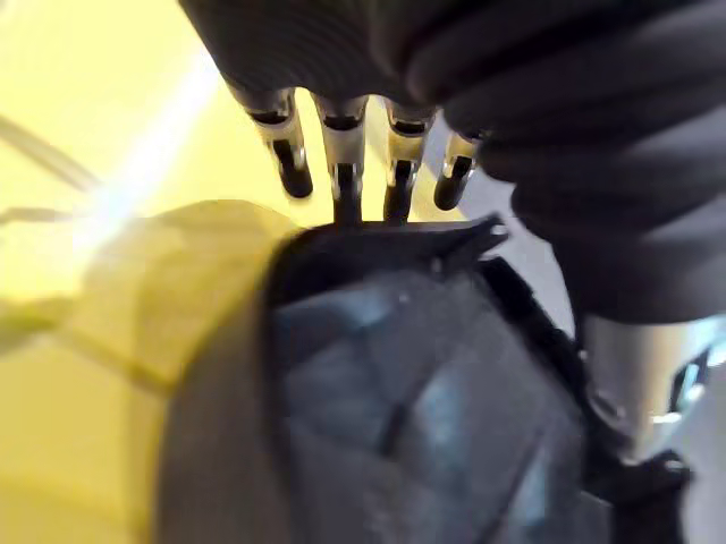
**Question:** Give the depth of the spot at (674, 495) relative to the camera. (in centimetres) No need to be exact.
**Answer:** Depth: 11 centimetres.

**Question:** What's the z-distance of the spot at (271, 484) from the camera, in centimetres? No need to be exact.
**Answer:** It's roughly 8 centimetres from the lens.

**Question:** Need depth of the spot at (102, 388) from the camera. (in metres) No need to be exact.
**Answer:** It's roughly 0.14 metres from the lens.

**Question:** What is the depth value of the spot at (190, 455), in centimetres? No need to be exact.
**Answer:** Estimated at 12 centimetres.

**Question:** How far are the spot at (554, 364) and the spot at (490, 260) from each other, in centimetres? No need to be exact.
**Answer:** About 5 centimetres, straight-line.

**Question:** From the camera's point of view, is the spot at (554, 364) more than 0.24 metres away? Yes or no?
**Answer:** no

